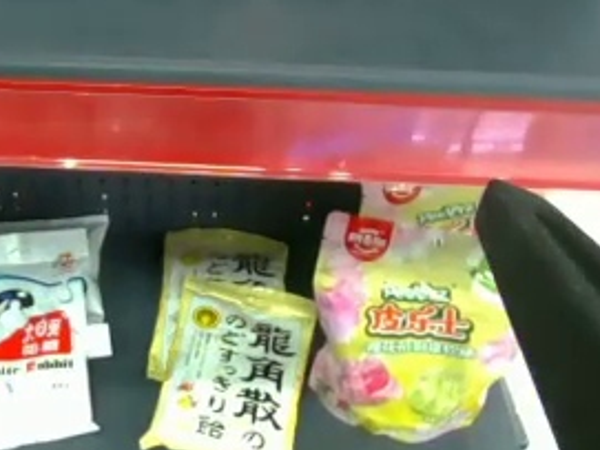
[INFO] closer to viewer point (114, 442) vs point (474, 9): Point (474, 9).
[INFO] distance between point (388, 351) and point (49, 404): 30.7 cm.
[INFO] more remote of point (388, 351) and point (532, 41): Point (388, 351).
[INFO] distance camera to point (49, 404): 64.3 cm.
